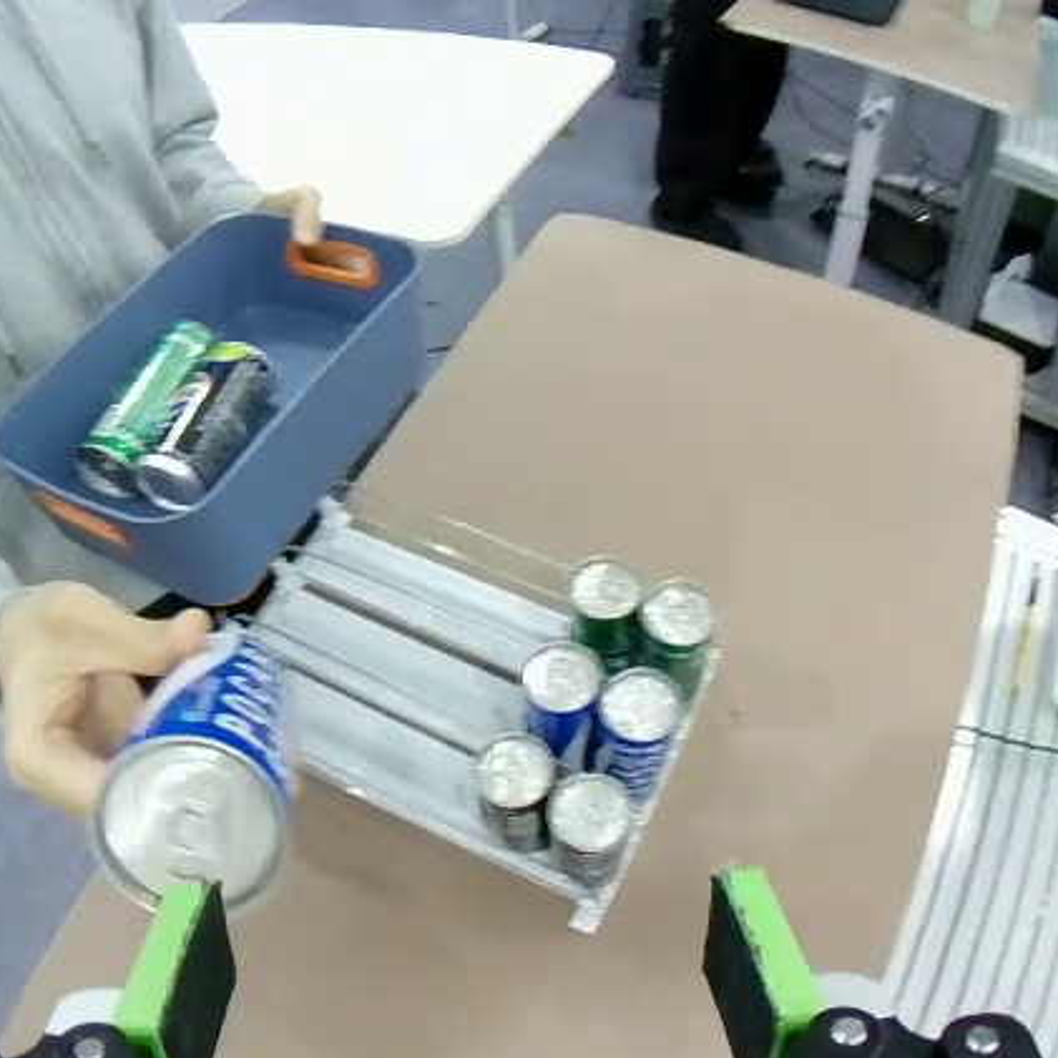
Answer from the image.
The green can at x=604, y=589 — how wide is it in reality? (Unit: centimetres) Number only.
4.3

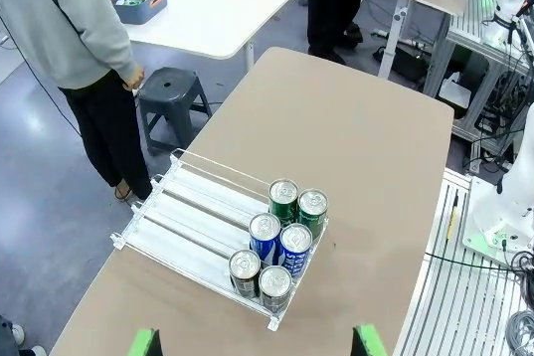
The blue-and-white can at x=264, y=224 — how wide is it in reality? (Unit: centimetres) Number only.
4.5

